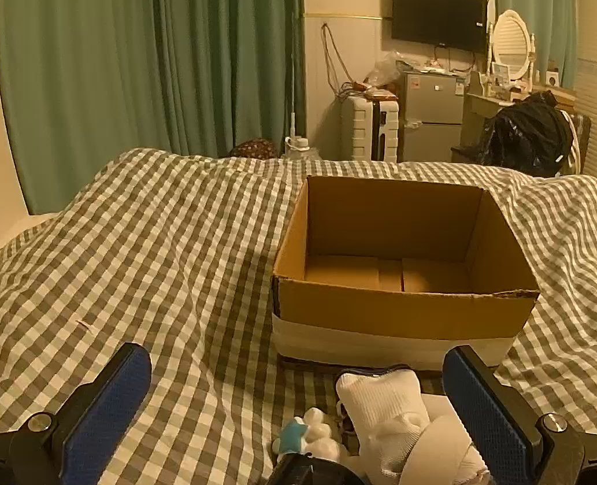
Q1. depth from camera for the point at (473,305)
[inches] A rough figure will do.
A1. ~9 inches

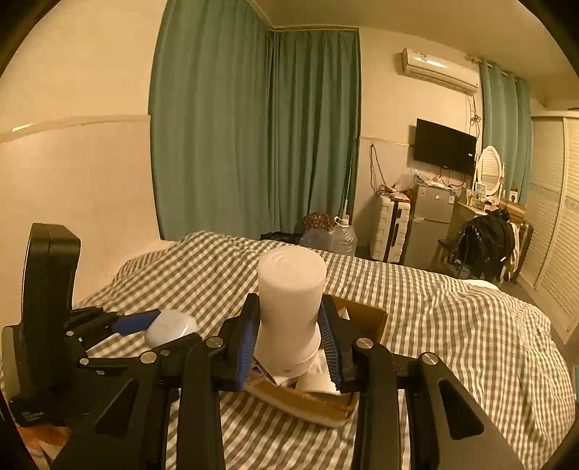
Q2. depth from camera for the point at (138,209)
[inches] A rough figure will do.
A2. ~29 inches

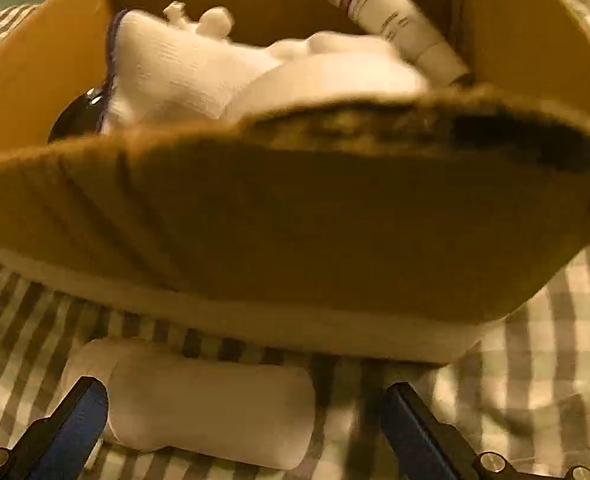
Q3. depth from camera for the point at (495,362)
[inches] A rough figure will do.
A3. ~4 inches

